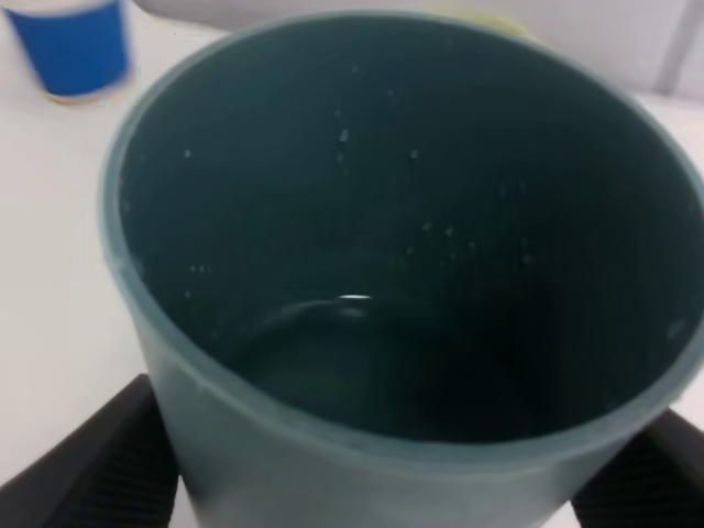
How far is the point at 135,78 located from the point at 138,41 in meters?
0.06

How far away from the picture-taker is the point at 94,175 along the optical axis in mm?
365

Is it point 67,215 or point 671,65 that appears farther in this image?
point 671,65

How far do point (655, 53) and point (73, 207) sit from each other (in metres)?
0.34

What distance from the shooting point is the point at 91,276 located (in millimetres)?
310

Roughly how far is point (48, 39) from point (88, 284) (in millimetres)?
164

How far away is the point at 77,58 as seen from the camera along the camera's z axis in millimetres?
395

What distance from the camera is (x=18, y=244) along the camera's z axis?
1.069ft

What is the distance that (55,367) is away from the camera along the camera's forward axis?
0.895ft

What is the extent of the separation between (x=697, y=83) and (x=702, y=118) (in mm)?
22

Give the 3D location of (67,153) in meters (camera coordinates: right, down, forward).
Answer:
(-0.160, -0.065, 0.380)

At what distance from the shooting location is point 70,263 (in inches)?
12.44

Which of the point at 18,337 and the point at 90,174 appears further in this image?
the point at 90,174

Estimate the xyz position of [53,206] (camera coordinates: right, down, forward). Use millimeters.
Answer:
(-154, -32, 347)

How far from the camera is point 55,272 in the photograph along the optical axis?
31.2 cm

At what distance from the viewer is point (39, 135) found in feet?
1.29

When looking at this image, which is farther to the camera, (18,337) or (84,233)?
(84,233)

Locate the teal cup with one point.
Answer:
[385,276]
